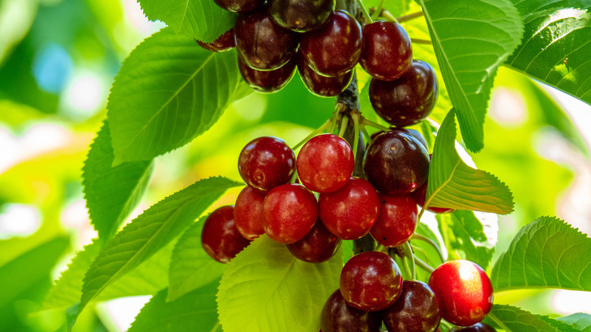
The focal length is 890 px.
Q1. Please report the distance between the lens and the red cherry @ <462, 292>. Answer in inches. Number only.
A1. 11.3

Q2. If I'm looking through this camera, how far away is the cherry @ <406, 95>, in inches? Number only.
A2. 11.7

Q3. Going by depth from the camera, is the surface at <479, 23> the nearer one relative to the green leaf @ <151, 233>? (Y/N)
A3. Y.

Q4. I'm wondering how far the green leaf @ <151, 233> is from the red cherry @ <462, 292>. Answer in inches. Number only.
A4. 4.4

